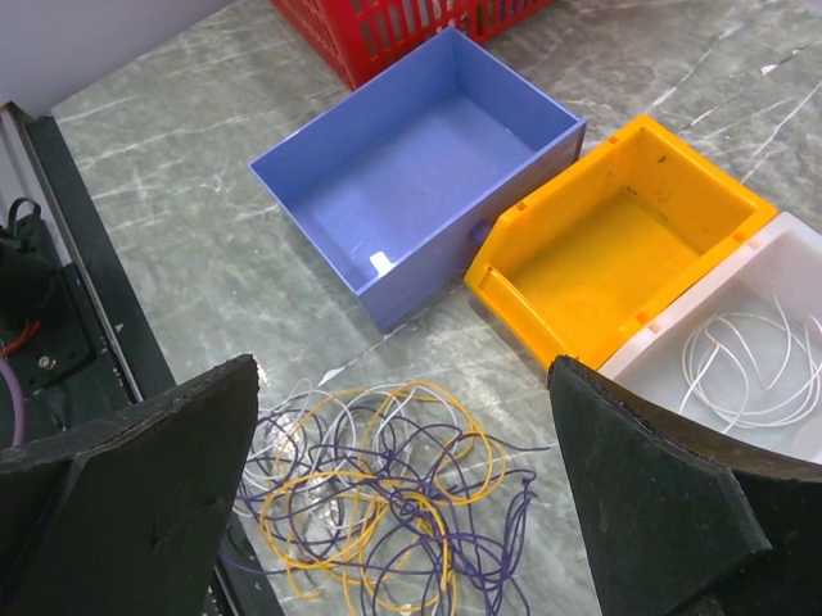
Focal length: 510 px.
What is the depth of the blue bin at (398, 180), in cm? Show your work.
True span ≈ 23.2 cm
Edge pixels: (317, 248), (525, 81)
Apparent span = √((525 - 317)² + (248 - 81)²) = 267 px
Depth = focal length · true span / apparent span = 510 · 23.2 / 267 = 44.3 cm
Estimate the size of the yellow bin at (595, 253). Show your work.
True span ≈ 18.1 cm
Edge pixels: (508, 326), (703, 159)
Apparent span = √((703 - 508)² + (326 - 159)²) = 257 px
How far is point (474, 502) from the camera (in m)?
0.359
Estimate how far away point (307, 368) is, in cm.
42.0
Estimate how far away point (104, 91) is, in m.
0.604
